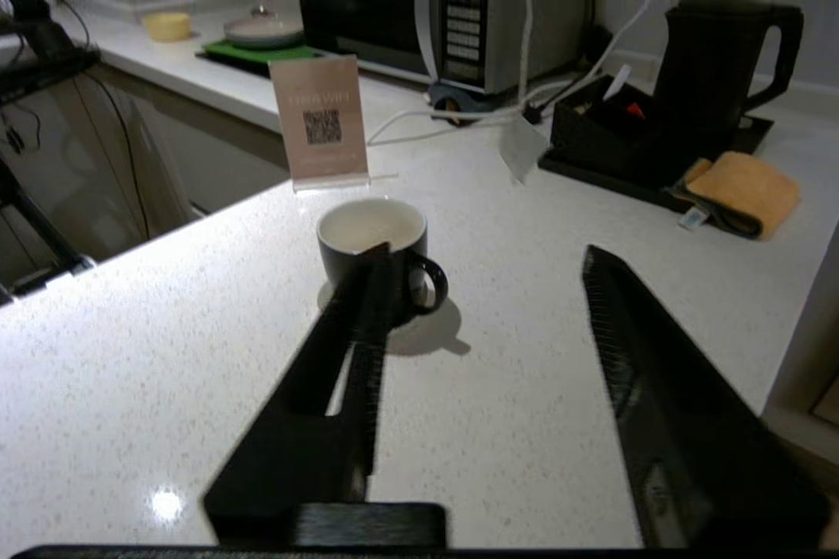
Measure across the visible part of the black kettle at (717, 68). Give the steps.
True size ≈ 18.7 cm
Endpoints: (663, 60), (789, 79)
Apparent size = √((789 − 663)² + (79 − 60)²) = 127 px
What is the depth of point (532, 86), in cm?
94.0
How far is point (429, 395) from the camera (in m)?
0.402
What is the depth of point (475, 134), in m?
0.796
